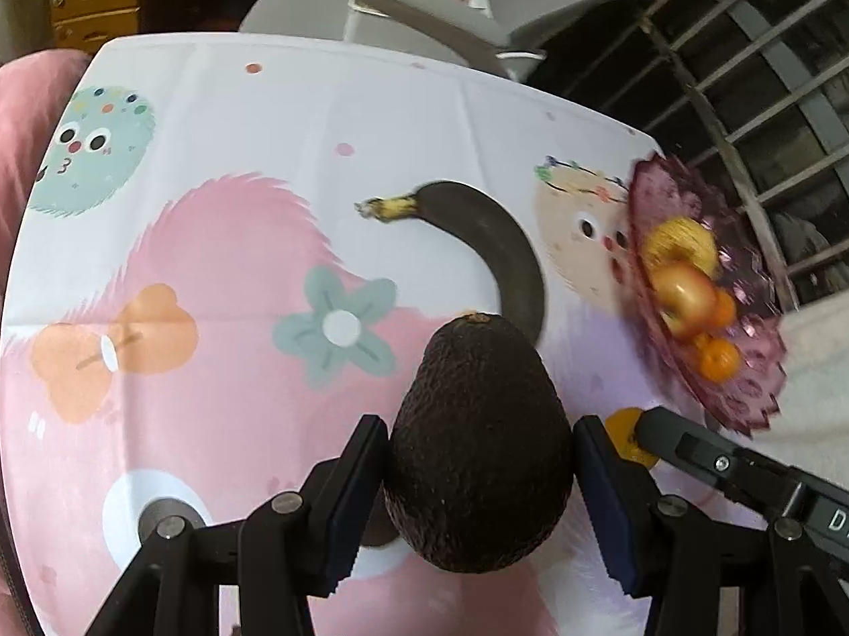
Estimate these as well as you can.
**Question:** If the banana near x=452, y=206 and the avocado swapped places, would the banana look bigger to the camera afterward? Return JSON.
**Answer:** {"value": "yes"}

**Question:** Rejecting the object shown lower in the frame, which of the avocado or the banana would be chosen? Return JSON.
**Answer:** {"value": "the banana"}

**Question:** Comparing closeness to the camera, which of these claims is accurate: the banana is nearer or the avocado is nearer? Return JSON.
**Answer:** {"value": "the avocado is nearer"}

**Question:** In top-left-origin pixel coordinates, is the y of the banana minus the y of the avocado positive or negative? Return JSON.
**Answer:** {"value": "negative"}

